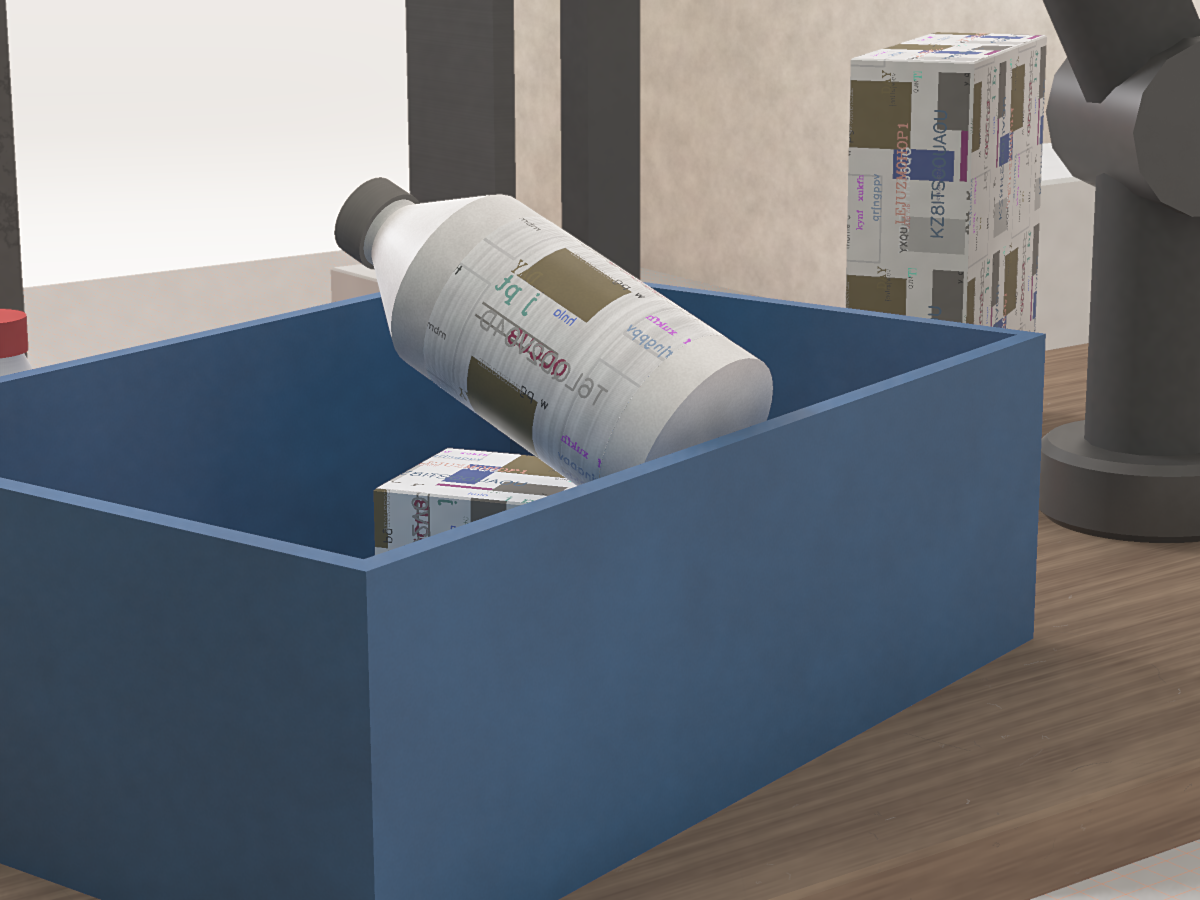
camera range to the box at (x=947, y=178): 46.0 inches.
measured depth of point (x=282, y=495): 38.9 inches.
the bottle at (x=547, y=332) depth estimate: 31.9 inches.
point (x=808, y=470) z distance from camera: 32.2 inches.
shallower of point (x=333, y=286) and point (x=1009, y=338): Point (x=1009, y=338).
